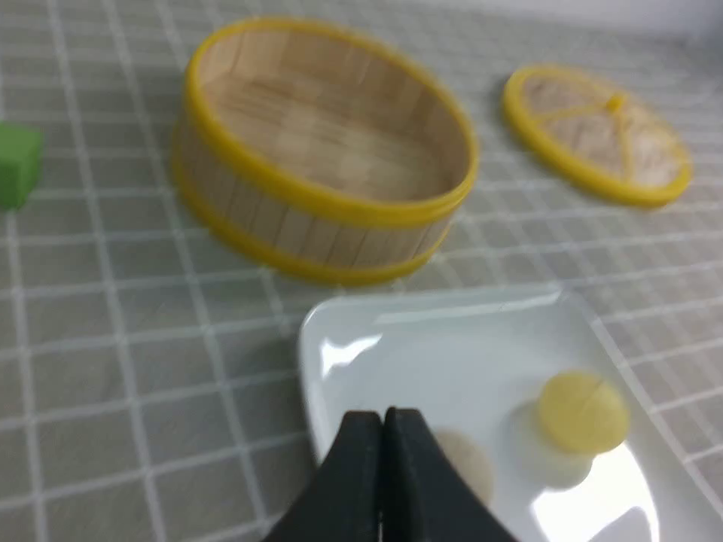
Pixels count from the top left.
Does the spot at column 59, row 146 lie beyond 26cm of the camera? Yep.
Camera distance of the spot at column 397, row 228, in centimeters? 43.4cm.
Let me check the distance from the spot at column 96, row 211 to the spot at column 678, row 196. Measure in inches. 23.3in.
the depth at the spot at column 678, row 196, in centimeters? 73.2cm.
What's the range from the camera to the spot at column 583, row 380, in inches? 16.0in.
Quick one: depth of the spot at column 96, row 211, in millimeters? 427mm.
